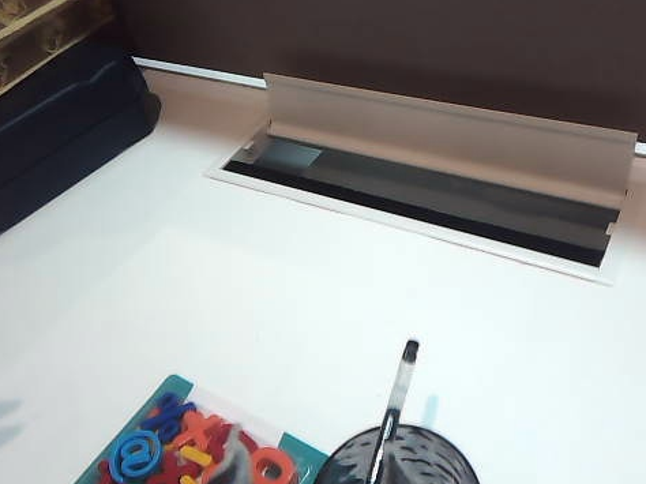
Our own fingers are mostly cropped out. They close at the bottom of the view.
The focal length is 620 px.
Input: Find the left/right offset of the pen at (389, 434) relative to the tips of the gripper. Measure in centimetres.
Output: right by 1.5 cm
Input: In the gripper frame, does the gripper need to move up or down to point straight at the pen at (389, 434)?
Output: down
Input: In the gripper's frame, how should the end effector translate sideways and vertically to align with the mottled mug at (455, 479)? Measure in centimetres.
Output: right by 4.4 cm and down by 15.4 cm
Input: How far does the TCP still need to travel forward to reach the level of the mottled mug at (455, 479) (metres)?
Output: 0.109 m
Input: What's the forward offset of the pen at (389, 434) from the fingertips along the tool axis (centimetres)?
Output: 12.6 cm
